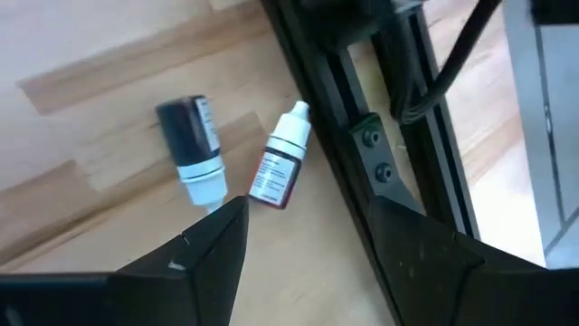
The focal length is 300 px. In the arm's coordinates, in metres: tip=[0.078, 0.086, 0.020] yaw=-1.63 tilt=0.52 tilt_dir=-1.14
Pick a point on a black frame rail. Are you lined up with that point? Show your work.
Black frame rail: pixel (363, 136)
Where the gripper would land: (285, 198)
Error right in the picture: about 0.036 m
Error up in the picture: about 0.028 m
Picture right, in the arm's axes = (cos(yaw), sin(yaw)) = (cos(-1.63), sin(-1.63)) = (-0.059, -0.998)
Picture up, in the arm's axes = (-sin(yaw), cos(yaw)) = (0.998, -0.059)
Move = error right * picture right + error up * picture up = 0.036 * (-0.059, -0.998) + 0.028 * (0.998, -0.059) = (0.026, -0.038) m
Target = tip + move = (0.078, 0.086) + (0.026, -0.038) = (0.104, 0.048) m
Distance to move = sqrt(0.026^2 + (-0.038)^2) = 0.046 m
Lined up (within 0.02 m)? 0.046 >= 0.02, so no
